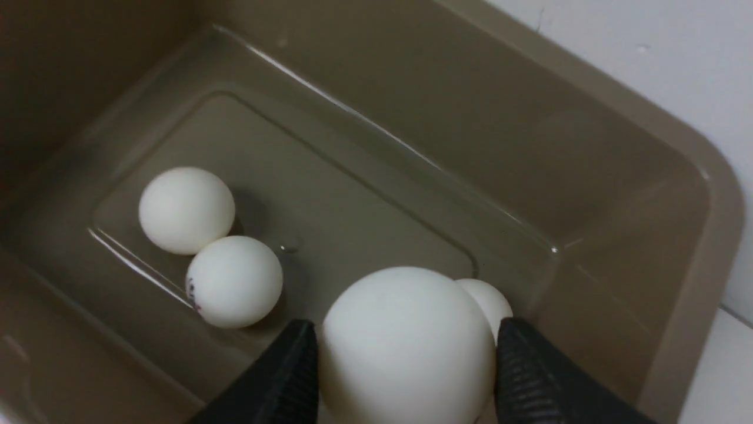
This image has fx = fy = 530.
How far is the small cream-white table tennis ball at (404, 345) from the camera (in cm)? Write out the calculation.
Physical span ~ 3.6 cm
Opposite edges: (320, 345), (495, 345)
Apparent span = 495 - 320 = 175 px
Depth = focal length * physical span / apparent span = 530 * 3.6 / 175 = 10.9 cm
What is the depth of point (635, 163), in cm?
22.7
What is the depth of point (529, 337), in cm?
10.4
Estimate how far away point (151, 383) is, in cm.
23.3
